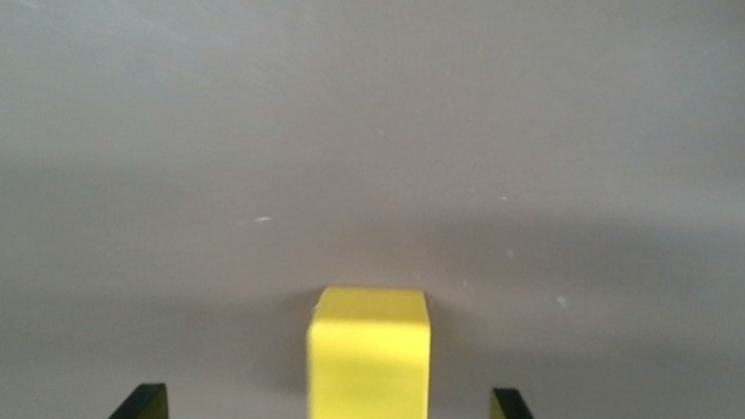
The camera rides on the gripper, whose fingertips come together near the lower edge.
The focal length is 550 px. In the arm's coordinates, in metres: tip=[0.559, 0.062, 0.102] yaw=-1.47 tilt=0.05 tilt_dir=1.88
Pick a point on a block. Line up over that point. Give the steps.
Block: at (368, 363)
Spot straight below the gripper: (349, 329)
Error right in the image ≈ 0.008 m
Error up in the image ≈ -0.014 m
Image right, in the arm's axes = (cos(yaw), sin(yaw)) = (cos(-1.47), sin(-1.47)) = (0.101, -0.995)
Image up, in the arm's axes = (-sin(yaw), cos(yaw)) = (0.995, 0.101)
Move = error right · image right + error up · image up = 0.008 · (0.101, -0.995) + (-0.014) · (0.995, 0.101) = (-0.013, -0.009) m
Goal = tip + move = (0.559, 0.062) + (-0.013, -0.009) = (0.546, 0.053) m
Length of the move = √((-0.013)² + (-0.009)²) = 0.016 m
Lined up before moving (within 0.02 m)? 0.016 < 0.02, so yes
